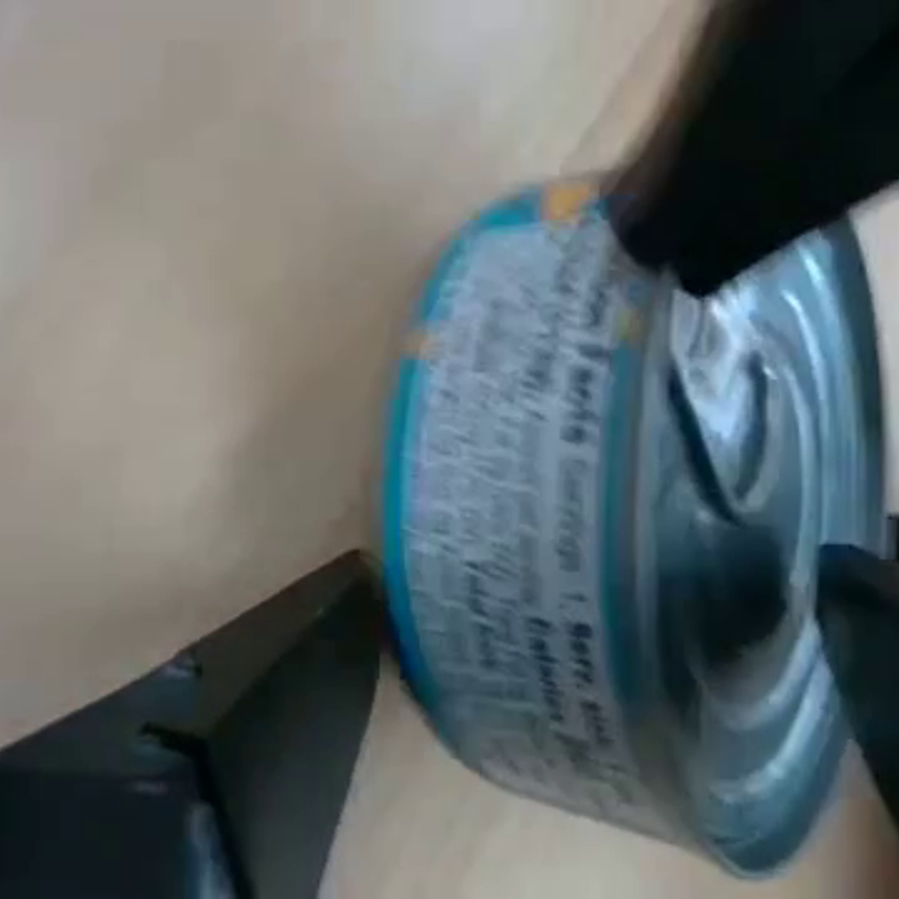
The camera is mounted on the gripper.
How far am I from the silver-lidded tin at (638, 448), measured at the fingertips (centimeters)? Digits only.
4.2

